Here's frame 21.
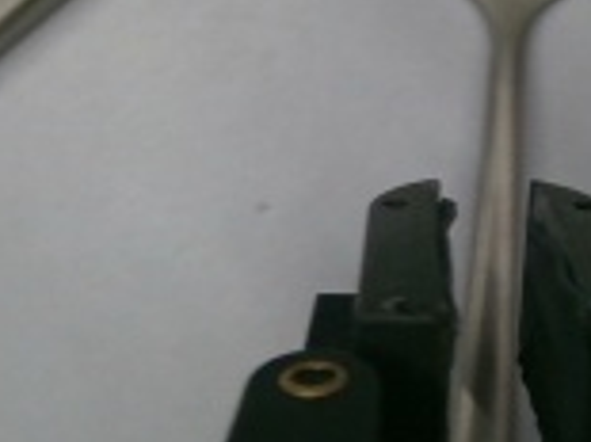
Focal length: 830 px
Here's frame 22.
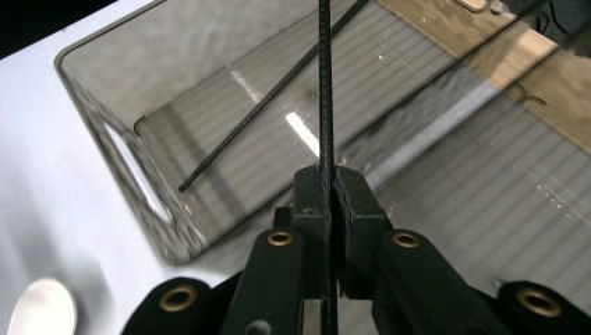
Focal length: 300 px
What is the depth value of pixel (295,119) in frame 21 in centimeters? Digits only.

13.6

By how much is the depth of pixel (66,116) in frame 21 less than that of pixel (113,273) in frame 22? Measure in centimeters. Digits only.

5.7

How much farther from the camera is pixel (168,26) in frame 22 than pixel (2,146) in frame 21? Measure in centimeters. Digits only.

6.5

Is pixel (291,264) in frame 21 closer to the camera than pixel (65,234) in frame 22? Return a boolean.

true

